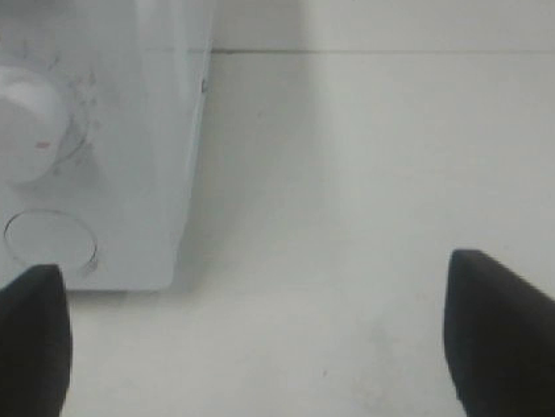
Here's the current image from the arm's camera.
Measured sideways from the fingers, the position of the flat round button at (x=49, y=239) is 74 mm left.
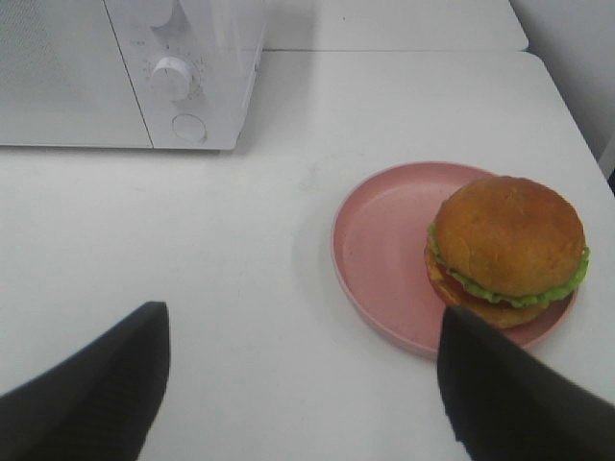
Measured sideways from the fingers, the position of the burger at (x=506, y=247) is 142 mm right.
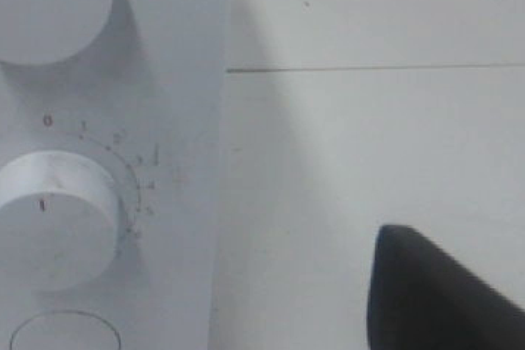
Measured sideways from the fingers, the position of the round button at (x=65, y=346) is 32 mm left.
